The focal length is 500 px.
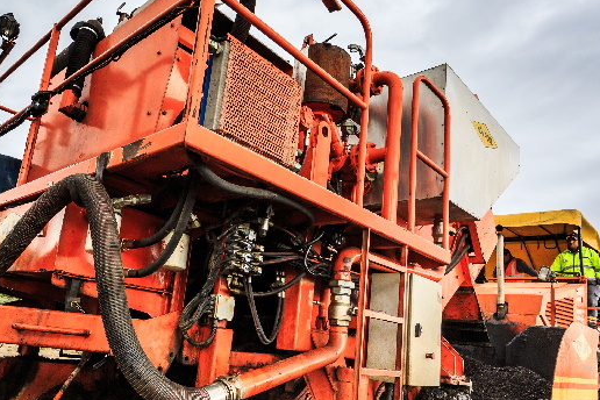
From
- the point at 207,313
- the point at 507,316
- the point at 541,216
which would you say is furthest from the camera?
the point at 541,216

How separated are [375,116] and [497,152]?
1.32 metres

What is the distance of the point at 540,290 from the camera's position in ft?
22.3

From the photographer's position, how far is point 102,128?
282 centimetres

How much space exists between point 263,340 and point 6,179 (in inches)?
96.6

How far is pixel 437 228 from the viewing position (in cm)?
468

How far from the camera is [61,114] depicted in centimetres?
326

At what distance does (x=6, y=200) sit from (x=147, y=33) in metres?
1.44

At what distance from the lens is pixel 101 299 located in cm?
205

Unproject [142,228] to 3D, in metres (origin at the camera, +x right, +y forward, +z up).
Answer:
(-0.94, 2.83, -0.17)

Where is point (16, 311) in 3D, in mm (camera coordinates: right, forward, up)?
(-1317, 2133, -511)

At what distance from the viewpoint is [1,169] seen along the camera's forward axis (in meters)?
3.73

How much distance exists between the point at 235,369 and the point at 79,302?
0.99 m

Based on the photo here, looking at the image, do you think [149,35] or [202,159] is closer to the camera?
[202,159]

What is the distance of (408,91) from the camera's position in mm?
4340

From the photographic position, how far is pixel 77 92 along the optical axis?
3.14m

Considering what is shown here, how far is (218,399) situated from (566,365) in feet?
15.3

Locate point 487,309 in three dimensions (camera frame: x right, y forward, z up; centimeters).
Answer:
(246, 697, -149)

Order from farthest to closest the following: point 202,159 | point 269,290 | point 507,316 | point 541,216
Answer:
point 541,216
point 507,316
point 269,290
point 202,159

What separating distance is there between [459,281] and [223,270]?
334 centimetres

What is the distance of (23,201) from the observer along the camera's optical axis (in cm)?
291

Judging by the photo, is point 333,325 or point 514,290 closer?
point 333,325

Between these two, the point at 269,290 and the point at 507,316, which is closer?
the point at 269,290
